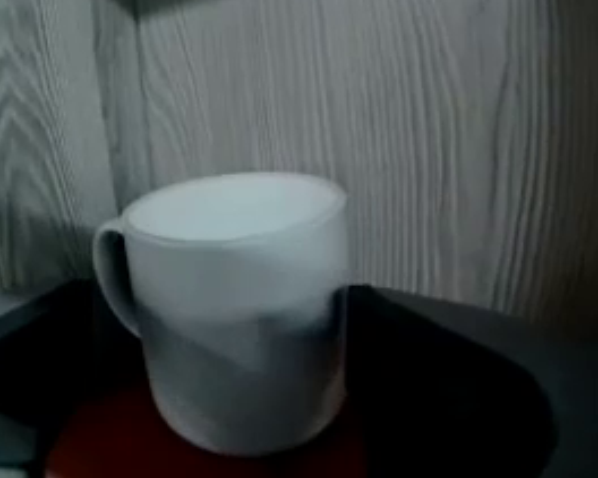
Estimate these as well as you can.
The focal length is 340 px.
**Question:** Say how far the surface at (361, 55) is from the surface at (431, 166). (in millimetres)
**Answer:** 54

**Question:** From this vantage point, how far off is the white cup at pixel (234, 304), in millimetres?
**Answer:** 72

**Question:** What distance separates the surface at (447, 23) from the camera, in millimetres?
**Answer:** 113

